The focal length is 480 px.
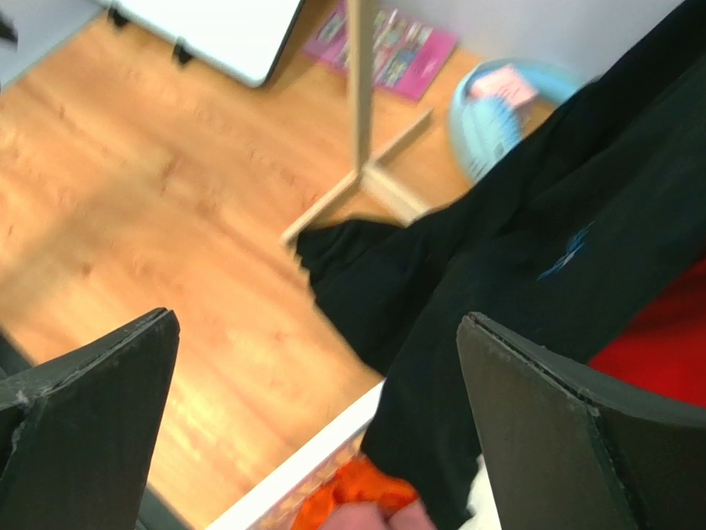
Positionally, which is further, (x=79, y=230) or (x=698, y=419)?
(x=79, y=230)

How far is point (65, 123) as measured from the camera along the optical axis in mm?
668

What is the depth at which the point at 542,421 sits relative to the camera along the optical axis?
3.70 inches

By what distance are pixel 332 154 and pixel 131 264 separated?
29.9cm

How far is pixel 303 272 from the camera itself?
576 millimetres

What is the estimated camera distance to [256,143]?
65.0 cm

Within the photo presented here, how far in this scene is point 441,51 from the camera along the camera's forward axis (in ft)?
2.305

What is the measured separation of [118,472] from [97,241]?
0.570m

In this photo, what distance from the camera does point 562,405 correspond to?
8.6 cm

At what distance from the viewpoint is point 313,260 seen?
0.560 m

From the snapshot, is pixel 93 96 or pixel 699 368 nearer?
pixel 699 368

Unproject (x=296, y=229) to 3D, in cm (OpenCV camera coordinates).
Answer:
(-6.9, -4.3, 57.5)

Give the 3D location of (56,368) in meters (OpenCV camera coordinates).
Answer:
(-0.059, 0.021, 0.090)

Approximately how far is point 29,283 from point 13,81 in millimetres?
361

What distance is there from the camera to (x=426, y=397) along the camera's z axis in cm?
33.5

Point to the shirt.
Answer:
(541,255)

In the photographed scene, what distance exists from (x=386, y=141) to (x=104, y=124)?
16.14 inches
